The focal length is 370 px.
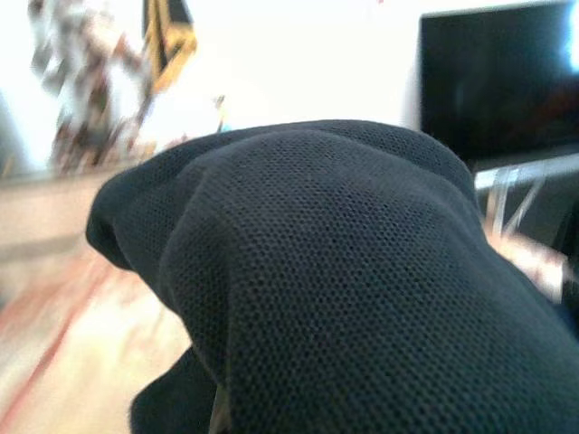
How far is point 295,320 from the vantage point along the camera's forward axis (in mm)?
58

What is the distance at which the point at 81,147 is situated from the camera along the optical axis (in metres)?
0.986

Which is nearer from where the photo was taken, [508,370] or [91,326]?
[508,370]

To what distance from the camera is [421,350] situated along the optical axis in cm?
5.7

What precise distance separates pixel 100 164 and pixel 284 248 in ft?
3.383

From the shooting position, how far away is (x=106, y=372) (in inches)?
15.34

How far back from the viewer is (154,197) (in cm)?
8.3

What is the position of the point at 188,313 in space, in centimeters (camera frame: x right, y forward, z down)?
(-1.8, 6.4, 1.7)

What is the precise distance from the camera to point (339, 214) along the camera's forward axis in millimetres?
59

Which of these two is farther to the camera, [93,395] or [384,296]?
[93,395]

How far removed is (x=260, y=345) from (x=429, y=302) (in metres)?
0.028

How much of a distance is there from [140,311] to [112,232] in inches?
18.03

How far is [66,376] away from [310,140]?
1.457ft

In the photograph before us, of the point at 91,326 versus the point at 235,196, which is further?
the point at 91,326

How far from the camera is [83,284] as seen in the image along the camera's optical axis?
0.605 meters

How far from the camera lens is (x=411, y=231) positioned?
0.197 feet

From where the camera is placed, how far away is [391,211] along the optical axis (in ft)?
0.199

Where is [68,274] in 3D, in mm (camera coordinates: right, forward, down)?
(-402, 654, 100)

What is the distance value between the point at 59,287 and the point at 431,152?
0.680 meters

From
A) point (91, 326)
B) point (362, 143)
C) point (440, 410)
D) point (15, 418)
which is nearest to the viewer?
point (440, 410)

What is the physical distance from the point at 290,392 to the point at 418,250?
30 mm

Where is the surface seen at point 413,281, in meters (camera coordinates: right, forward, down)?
(0.019, 0.058, 0.010)

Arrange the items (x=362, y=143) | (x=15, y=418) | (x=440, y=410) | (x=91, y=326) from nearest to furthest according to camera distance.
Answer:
(x=440, y=410)
(x=362, y=143)
(x=15, y=418)
(x=91, y=326)
